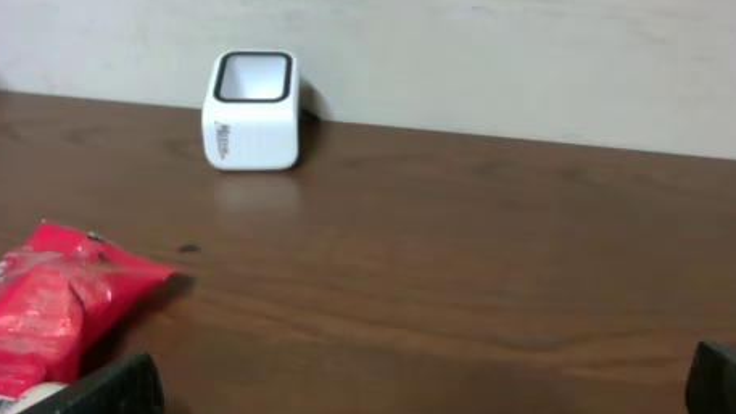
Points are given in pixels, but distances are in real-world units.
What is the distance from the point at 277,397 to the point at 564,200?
1.012ft

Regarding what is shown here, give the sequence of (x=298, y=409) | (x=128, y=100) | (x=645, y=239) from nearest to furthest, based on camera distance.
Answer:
(x=298, y=409), (x=645, y=239), (x=128, y=100)

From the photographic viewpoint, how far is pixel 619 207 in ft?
1.501

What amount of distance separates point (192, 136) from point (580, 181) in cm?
41.0

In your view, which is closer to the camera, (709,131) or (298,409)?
(298,409)

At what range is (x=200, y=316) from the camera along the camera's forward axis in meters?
0.347

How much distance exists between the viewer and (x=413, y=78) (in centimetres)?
57.0

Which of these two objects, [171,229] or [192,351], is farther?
[171,229]

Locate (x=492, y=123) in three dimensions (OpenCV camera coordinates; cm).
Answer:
(14.0, -9.4, 57.6)

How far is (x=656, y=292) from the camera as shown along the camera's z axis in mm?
358

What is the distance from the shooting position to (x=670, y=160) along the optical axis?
53.8cm

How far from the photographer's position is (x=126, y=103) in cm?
65.9

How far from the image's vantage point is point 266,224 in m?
0.436

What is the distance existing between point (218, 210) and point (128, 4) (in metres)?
0.302

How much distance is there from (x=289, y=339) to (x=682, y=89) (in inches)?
18.25

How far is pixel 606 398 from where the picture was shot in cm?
28.3

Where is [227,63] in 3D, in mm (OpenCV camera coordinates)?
(-136, -141, 526)

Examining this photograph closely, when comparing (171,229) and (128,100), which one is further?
(128,100)

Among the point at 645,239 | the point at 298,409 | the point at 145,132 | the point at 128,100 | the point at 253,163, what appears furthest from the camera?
the point at 128,100

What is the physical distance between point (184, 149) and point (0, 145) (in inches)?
7.22

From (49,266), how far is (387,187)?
26.9cm

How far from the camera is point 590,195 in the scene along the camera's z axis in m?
0.475

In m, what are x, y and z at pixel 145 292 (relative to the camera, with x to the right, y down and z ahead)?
(-0.136, 0.053, 0.336)
